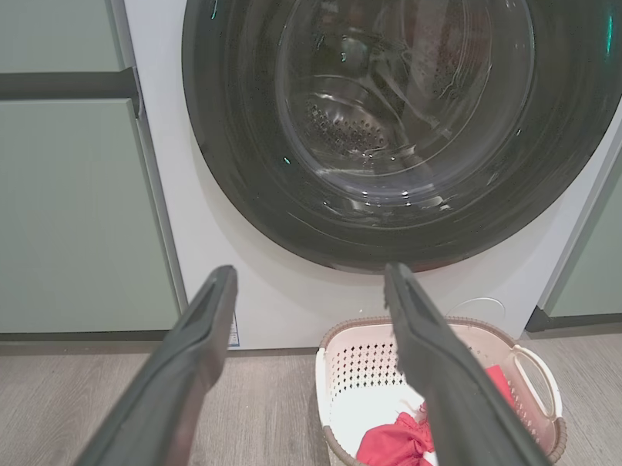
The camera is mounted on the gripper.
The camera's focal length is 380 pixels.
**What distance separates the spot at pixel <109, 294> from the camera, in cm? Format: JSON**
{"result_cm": 61.2}

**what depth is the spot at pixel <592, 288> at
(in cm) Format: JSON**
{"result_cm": 65.9}

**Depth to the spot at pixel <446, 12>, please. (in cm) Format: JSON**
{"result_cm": 41.8}

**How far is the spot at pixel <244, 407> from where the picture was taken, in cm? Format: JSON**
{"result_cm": 63.8}

